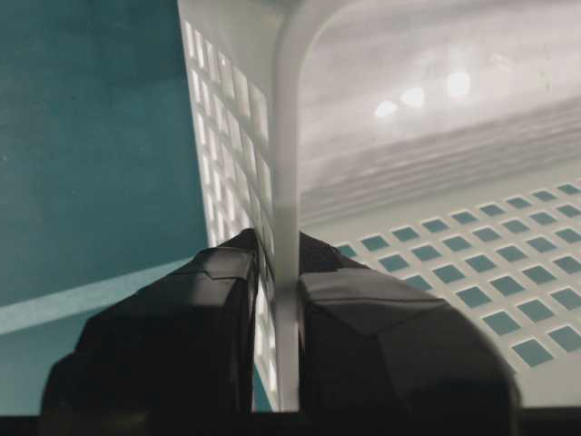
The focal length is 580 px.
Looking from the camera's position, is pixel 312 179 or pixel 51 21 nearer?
pixel 51 21

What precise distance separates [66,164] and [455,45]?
0.162 m

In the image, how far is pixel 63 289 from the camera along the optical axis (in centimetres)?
23.9

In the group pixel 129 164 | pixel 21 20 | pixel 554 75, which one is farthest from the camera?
pixel 554 75

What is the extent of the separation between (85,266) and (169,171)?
2.06 inches

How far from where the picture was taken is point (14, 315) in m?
0.236

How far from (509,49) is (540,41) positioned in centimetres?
1.6

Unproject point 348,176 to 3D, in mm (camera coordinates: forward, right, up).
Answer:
(256, 31, 19)

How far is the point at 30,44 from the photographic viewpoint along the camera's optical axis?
0.637ft

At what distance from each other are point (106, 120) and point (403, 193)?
0.137 metres

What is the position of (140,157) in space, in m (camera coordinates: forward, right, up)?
(0.226, -0.053, 0.025)

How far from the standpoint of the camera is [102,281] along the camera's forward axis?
24.5cm

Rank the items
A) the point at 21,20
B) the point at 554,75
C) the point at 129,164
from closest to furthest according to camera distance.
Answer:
the point at 21,20, the point at 129,164, the point at 554,75

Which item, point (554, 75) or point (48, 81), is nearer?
point (48, 81)

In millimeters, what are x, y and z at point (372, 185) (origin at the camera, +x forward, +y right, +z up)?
(264, 43, 16)

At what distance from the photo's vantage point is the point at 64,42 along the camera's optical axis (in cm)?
19.8

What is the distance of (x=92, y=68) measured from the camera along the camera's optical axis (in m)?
0.205

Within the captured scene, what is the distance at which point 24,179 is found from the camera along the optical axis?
213mm

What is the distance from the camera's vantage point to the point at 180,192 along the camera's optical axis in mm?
240

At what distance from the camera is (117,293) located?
251 mm

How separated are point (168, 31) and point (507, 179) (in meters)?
0.177

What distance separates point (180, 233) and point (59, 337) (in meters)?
0.069

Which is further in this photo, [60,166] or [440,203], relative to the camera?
[440,203]
